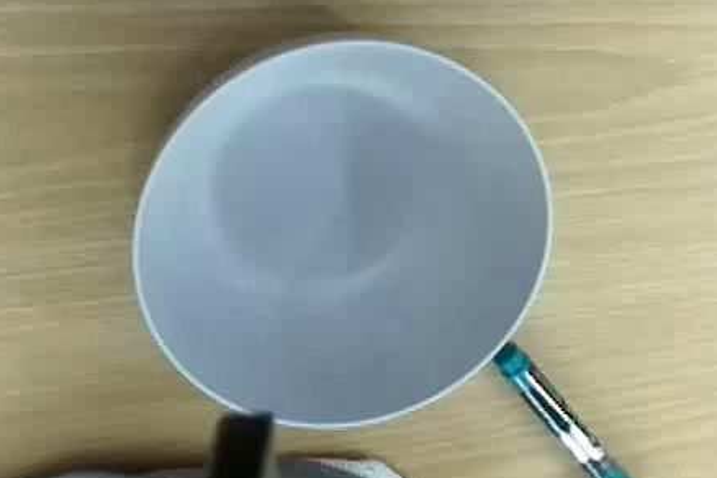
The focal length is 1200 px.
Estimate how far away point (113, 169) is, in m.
0.51
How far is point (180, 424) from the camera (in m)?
0.58
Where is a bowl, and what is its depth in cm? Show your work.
Pixel: (341, 218)
Edge pixels: (286, 424), (398, 42)
Span in the image = √((398 − 286)² + (424 − 42)²) = 398 px
Actual span ≈ 16.8 cm
Distance = focal length × actual span ÷ span in the image = 1200 × 16.8 ÷ 398 = 50.7 cm
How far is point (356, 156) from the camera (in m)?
0.52
